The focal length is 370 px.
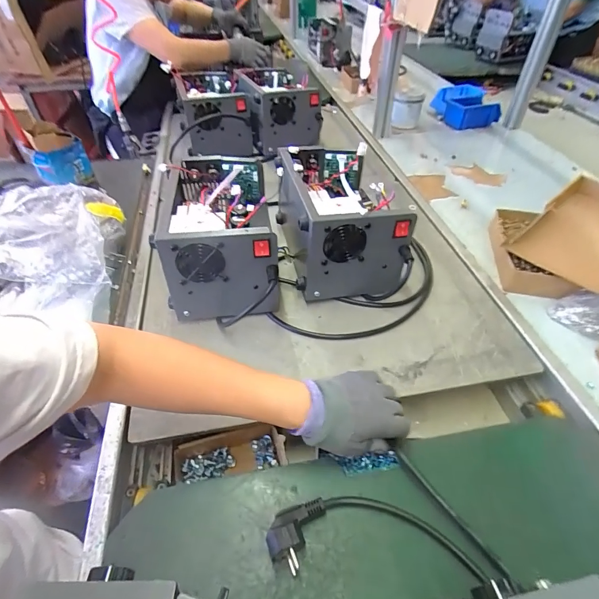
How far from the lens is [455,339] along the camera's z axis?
59.6 cm

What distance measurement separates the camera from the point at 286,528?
0.367 metres

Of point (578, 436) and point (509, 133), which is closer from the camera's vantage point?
point (578, 436)

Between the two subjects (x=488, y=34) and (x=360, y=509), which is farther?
(x=488, y=34)

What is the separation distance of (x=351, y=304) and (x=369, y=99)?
1.100m

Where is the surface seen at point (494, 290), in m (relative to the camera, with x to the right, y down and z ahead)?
(0.352, -0.017, 0.671)

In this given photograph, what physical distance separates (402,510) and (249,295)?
36.0 centimetres

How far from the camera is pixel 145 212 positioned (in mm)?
854

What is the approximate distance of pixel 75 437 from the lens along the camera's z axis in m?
0.807

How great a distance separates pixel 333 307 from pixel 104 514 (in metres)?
0.429

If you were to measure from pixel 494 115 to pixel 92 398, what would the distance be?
1379mm

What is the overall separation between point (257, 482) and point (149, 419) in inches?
6.62

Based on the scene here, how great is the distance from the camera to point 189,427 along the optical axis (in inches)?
19.12

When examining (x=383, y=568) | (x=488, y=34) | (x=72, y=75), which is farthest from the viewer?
(x=488, y=34)

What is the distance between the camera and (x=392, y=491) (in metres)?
0.417

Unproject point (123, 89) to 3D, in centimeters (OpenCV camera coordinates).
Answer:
(-56.7, -67.9, 119.8)

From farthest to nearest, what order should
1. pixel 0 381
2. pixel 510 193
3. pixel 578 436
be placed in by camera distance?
pixel 510 193, pixel 578 436, pixel 0 381

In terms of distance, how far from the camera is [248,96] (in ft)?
3.245

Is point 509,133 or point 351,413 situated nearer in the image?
point 351,413

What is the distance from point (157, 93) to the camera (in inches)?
51.26

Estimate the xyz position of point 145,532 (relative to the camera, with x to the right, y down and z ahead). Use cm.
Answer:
(-16.5, 25.1, 39.9)

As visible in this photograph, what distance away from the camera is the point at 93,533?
1.304ft

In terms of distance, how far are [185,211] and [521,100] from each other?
4.222 ft
